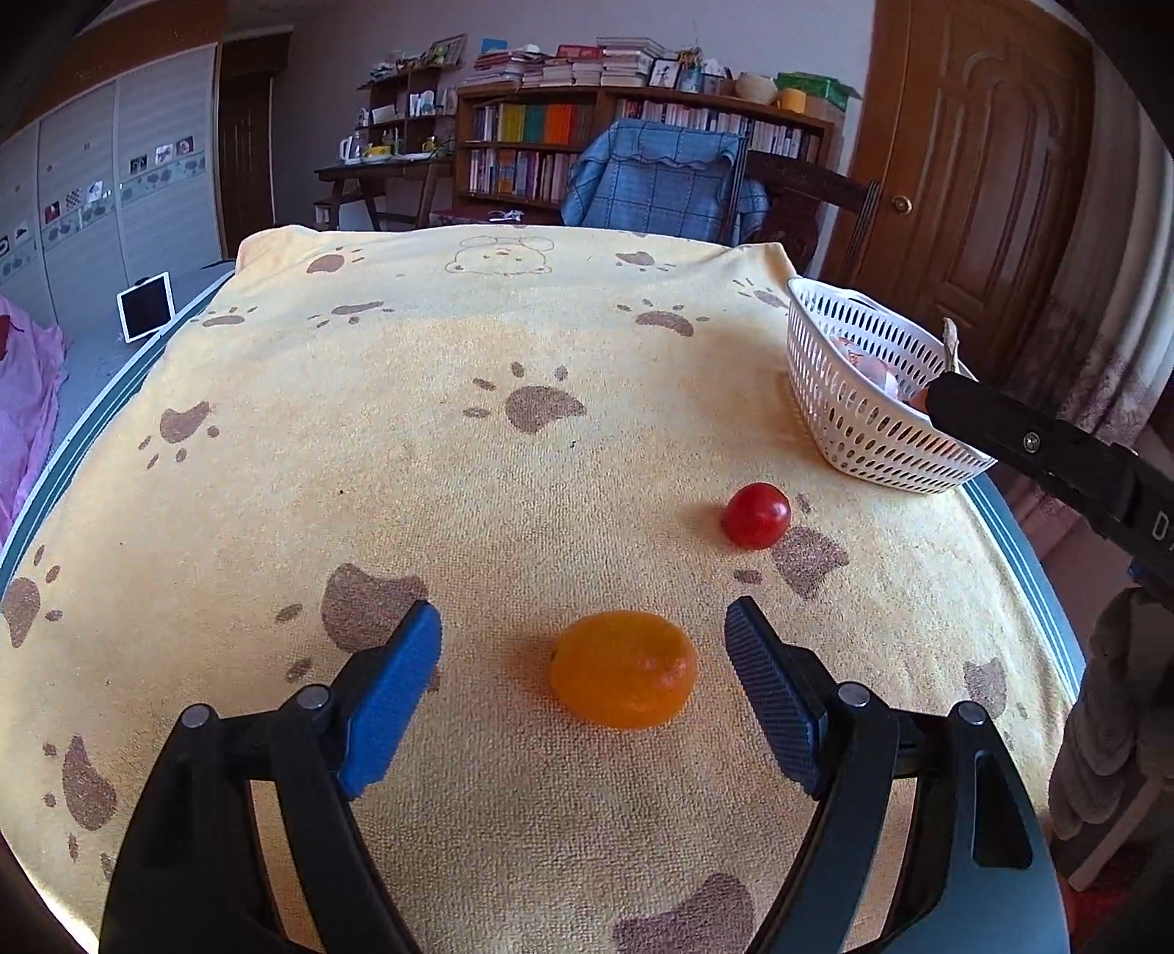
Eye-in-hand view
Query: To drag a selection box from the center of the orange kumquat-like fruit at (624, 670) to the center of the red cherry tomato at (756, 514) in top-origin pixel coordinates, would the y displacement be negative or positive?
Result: Negative.
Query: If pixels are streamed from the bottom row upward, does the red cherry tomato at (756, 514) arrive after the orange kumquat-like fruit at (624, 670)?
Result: Yes.
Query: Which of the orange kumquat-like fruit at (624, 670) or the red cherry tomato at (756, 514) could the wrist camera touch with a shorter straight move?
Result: The orange kumquat-like fruit.
